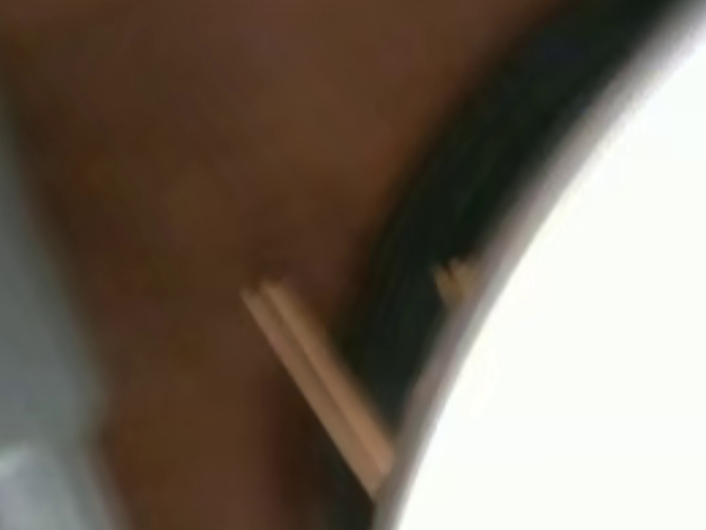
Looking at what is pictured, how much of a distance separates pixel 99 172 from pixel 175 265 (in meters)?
0.038

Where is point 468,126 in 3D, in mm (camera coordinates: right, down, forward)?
(37, -43, 283)

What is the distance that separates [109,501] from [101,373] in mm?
43

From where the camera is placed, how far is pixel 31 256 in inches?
11.36

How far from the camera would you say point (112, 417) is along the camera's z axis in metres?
0.289

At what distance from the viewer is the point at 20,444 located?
0.247 m

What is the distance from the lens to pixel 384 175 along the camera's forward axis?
28.7 centimetres

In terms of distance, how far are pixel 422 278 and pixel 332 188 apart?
0.134 feet

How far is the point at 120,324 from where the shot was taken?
0.289 m

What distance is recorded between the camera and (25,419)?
0.255m

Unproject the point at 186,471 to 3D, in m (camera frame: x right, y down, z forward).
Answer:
(-0.055, 0.069, 0.289)

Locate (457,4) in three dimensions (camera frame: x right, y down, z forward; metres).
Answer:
(0.033, -0.082, 0.286)

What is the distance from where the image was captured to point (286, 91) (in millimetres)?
287

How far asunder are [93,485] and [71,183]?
0.099m

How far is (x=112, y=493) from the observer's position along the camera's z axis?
28.9cm

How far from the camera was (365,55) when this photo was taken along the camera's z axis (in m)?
0.287

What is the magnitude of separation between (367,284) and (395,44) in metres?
0.076

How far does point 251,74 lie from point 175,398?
0.107 metres
